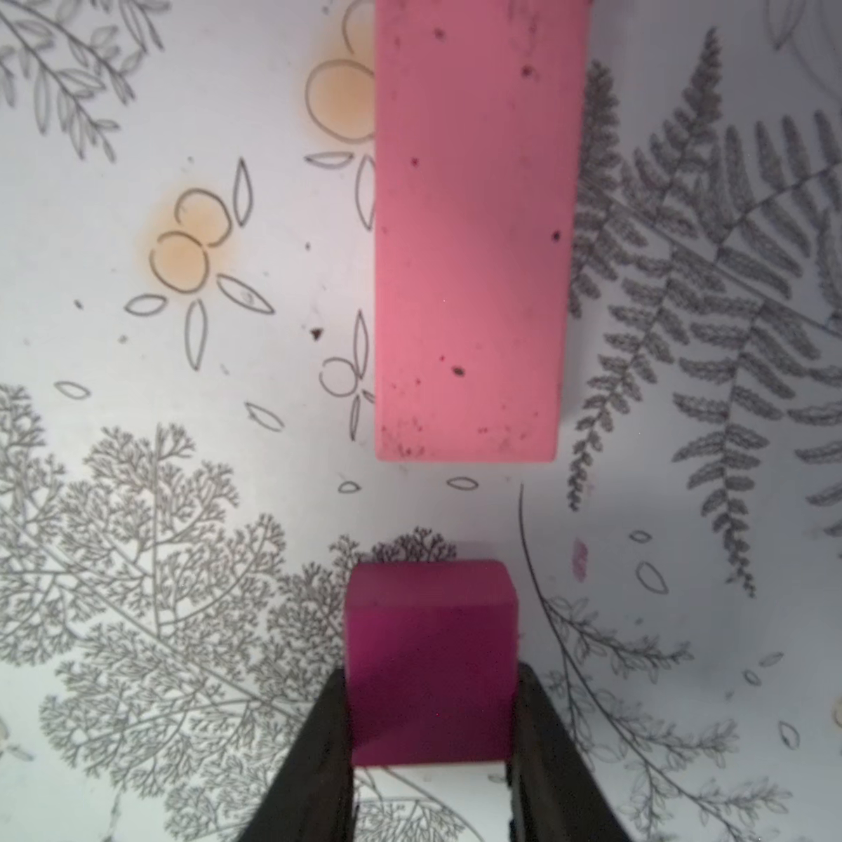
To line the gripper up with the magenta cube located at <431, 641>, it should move 0.0 inches to the right and 0.9 inches up.
